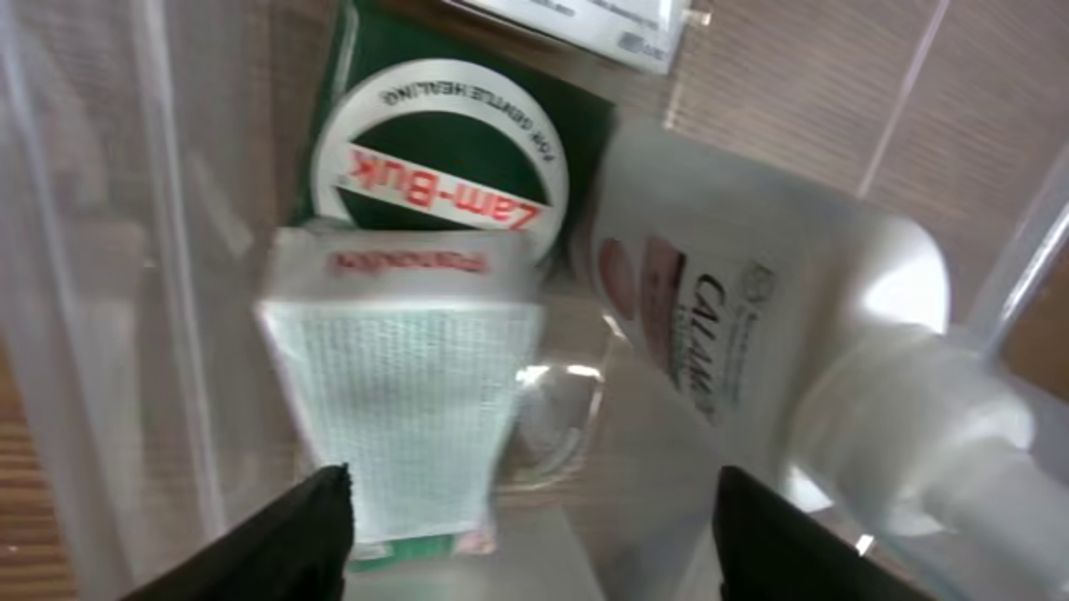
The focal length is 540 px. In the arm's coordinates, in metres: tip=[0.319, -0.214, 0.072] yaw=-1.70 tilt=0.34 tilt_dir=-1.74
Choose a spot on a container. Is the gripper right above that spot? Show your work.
Container: pixel (896, 99)
Where the gripper would land: (442, 293)
Gap right in the picture ≈ 0.164 m
Gap up in the picture ≈ 0.053 m
Picture right, in the arm's axes = (cos(yaw), sin(yaw)) = (cos(-1.70), sin(-1.70)) = (-0.129, -0.992)
Picture up, in the arm's axes = (-sin(yaw), cos(yaw)) = (0.992, -0.129)
Move = gap right · picture right + gap up · picture up = 0.164 · (-0.129, -0.992) + 0.053 · (0.992, -0.129) = (0.031, -0.170) m
Goal = tip + move = (0.319, -0.214) + (0.031, -0.170) = (0.350, -0.384) m
Length of the move = √(0.031² + (-0.170)²) = 0.173 m
Lined up (within 0.02 m)? 0.173 ≥ 0.02, so no
